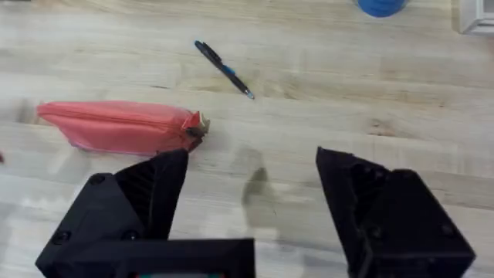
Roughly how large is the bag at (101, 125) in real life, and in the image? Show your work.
Physical span ≈ 21.0 cm
Opposite edges: (45, 120), (190, 133)
Span in the image = sqrt((190 - 45)^2 + (133 - 120)^2) = 146 px
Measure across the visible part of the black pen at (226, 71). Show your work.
Physical span ≈ 14.6 cm
Opposite edges: (195, 40), (253, 98)
Span in the image = sqrt((253 - 195)^2 + (98 - 40)^2) = 82 px
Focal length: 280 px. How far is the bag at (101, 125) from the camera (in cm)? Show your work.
Depth = focal length * physical span / span in the image = 280 * 21.0 / 146 = 40.3 cm
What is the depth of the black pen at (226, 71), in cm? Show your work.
Depth = focal length * physical span / span in the image = 280 * 14.6 / 82 = 49.9 cm
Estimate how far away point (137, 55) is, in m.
0.504
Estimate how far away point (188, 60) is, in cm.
49.2
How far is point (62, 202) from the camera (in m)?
0.463
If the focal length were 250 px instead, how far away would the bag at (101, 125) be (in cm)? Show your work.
Depth = focal length * physical span / span in the image = 250 * 21.0 / 146 = 36.0 cm
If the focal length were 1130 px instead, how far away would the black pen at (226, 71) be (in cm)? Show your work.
Depth = focal length * physical span / span in the image = 1130 * 14.6 / 82 = 201.2 cm
